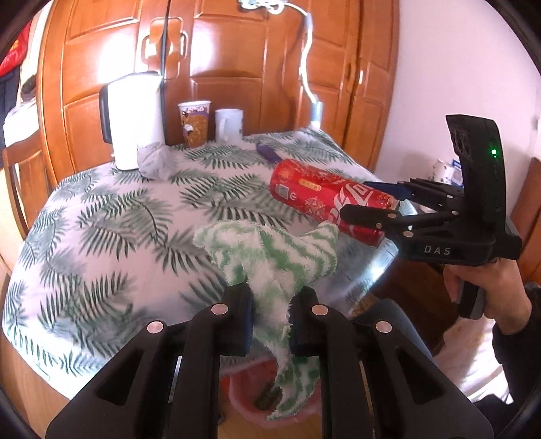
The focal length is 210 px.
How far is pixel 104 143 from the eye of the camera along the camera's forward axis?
42.3 centimetres

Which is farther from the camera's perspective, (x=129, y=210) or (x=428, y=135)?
(x=428, y=135)

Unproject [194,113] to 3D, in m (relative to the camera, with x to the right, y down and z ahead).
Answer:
(-0.186, -0.273, 0.455)

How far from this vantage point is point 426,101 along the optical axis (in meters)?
0.750

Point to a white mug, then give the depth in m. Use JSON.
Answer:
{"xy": [230, 125], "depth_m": 0.531}

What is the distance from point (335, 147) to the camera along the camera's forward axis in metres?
0.555

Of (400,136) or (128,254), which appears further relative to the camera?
(400,136)

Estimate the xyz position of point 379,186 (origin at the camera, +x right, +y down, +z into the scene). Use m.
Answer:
(0.125, -0.039, 0.207)

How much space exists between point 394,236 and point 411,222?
0.067ft

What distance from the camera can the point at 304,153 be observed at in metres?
0.543

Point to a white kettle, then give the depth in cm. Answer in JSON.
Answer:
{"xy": [135, 118], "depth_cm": 35.2}

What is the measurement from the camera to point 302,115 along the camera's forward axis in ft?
2.379

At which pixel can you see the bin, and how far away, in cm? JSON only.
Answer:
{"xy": [250, 391], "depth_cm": 55.8}

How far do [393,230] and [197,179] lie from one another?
13.57 inches

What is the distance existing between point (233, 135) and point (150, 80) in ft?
0.946

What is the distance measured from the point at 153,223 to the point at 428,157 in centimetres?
127.4

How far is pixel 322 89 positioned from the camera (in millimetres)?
693

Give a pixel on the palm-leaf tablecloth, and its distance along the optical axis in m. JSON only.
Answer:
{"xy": [112, 236], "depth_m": 0.233}

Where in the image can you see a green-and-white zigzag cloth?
[274,257]

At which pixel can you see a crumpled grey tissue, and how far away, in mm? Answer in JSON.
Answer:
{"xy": [154, 164], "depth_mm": 328}

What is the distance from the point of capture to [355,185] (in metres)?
0.191

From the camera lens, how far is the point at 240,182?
378mm
